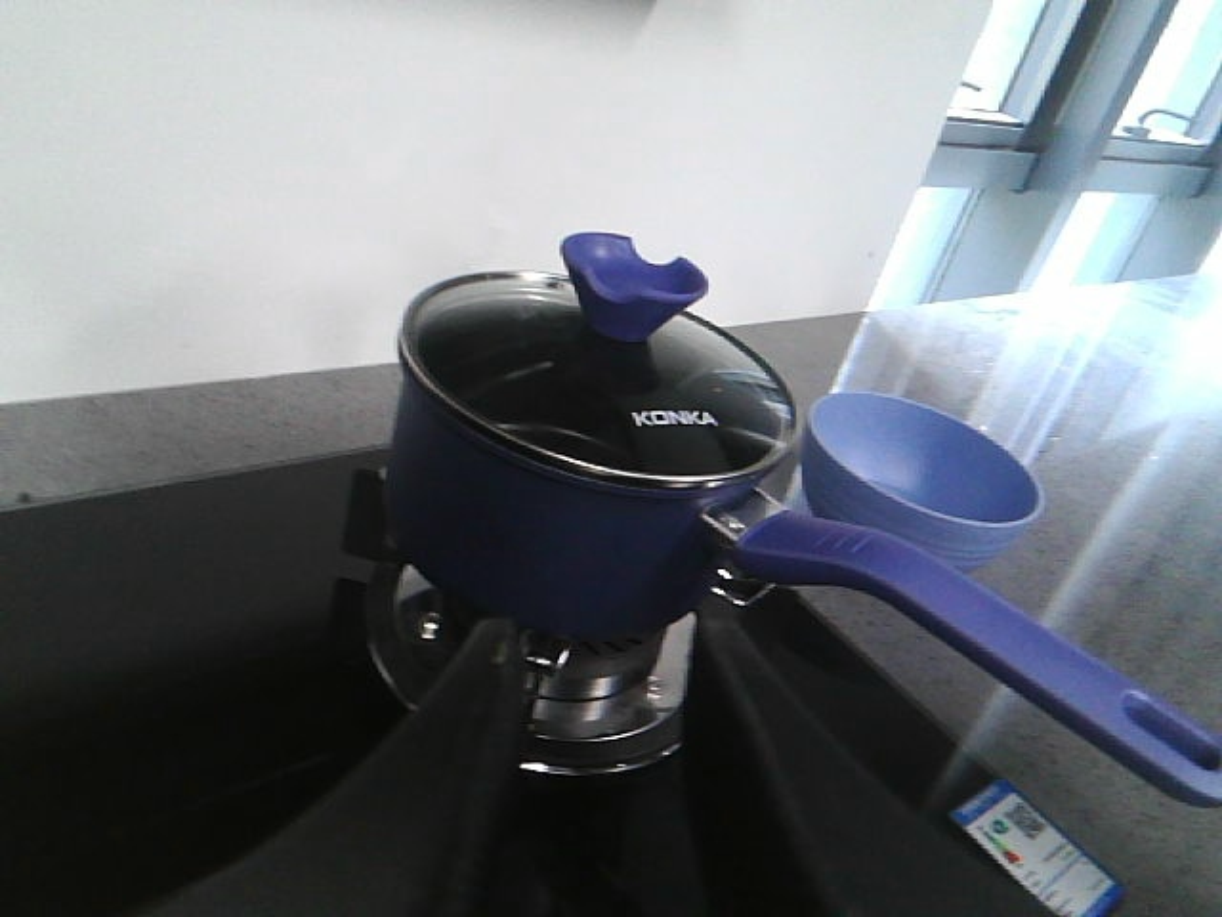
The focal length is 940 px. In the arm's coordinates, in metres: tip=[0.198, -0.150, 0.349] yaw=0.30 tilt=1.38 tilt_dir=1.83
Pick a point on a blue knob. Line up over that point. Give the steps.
Blue knob: pixel (631, 285)
Where the gripper would land: below the picture
Offset right in the picture ~ 0.022 m
Offset up in the picture ~ 0.254 m
Picture right, in the arm's axes = (cos(yaw), sin(yaw)) = (cos(0.30), sin(0.30)) = (0.955, 0.296)
Picture up, in the arm's axes = (-sin(yaw), cos(yaw)) = (-0.296, 0.955)
Move = offset right * picture right + offset up * picture up = 0.022 * (0.955, 0.296) + 0.254 * (-0.296, 0.955) = (-0.054, 0.249) m
Target = tip + move = (0.198, -0.150) + (-0.054, 0.249) = (0.144, 0.099) m
Length of the move = sqrt((-0.054)**2 + 0.249**2) = 0.255 m
Lined up before moving (within 0.02 m)? 0.255 >= 0.02, so no
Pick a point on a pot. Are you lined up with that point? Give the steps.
Pot: pixel (545, 518)
Where the gripper would land: below the picture
Offset right in the picture ~ 0.004 m
Offset up in the picture ~ 0.178 m
Picture right, in the arm's axes = (cos(yaw), sin(yaw)) = (cos(0.30), sin(0.30)) = (0.955, 0.296)
Picture up, in the arm's axes = (-sin(yaw), cos(yaw)) = (-0.296, 0.955)
Move = offset right * picture right + offset up * picture up = 0.004 * (0.955, 0.296) + 0.178 * (-0.296, 0.955) = (-0.049, 0.171) m
Target = tip + move = (0.198, -0.150) + (-0.049, 0.171) = (0.149, 0.021) m
Length of the move = sqrt((-0.049)**2 + 0.171**2) = 0.178 m
Lined up (within 0.02 m)? 0.178 >= 0.02, so no
